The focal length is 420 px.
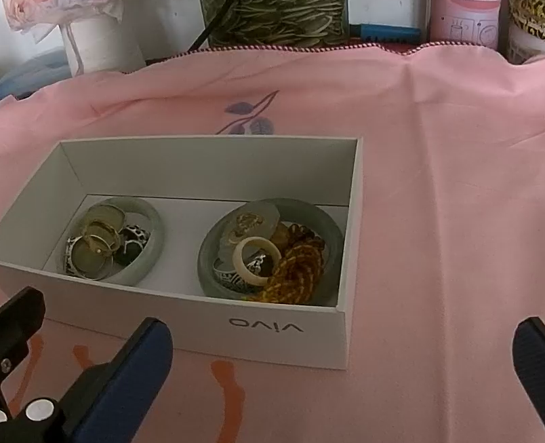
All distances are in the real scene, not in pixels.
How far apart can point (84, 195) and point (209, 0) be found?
0.553 feet

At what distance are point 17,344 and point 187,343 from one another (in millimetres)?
74

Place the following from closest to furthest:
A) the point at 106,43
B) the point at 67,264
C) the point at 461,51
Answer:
the point at 67,264, the point at 461,51, the point at 106,43

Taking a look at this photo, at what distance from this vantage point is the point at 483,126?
247 millimetres

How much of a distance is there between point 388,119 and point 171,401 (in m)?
0.216

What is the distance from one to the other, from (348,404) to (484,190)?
14.0 centimetres

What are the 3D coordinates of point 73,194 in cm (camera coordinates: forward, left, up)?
(25.0, 13.1, 1.6)

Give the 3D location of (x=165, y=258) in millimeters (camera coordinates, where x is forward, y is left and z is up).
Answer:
(216, 57, -20)

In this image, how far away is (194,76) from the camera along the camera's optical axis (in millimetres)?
275

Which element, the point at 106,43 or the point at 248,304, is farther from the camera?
the point at 106,43

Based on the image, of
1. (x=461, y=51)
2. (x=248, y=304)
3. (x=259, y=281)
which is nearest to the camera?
(x=248, y=304)

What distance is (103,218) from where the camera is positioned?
22.5 cm

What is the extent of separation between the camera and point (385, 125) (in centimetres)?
26.4

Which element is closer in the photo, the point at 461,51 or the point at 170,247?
the point at 170,247

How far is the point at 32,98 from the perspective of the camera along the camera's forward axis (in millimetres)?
336

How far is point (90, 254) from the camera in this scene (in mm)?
211

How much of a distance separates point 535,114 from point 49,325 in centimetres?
33.9

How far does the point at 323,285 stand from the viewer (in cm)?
17.0

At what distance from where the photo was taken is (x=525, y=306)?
0.522 feet

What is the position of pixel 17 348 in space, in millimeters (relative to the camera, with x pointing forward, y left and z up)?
(120, 90, -43)

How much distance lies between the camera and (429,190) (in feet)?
0.716

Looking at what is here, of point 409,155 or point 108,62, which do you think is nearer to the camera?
point 409,155
